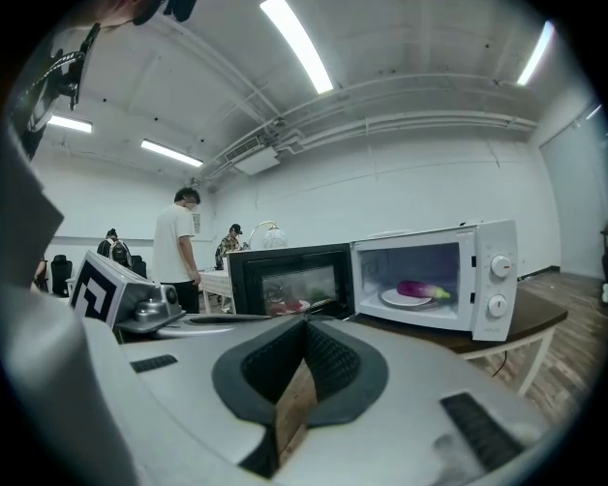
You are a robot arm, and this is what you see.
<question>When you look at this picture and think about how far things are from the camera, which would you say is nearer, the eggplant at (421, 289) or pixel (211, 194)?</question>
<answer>The eggplant at (421, 289).</answer>
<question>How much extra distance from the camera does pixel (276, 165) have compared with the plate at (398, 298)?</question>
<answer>Approximately 2.719 metres.</answer>
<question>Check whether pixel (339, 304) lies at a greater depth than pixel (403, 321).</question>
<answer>Yes.</answer>
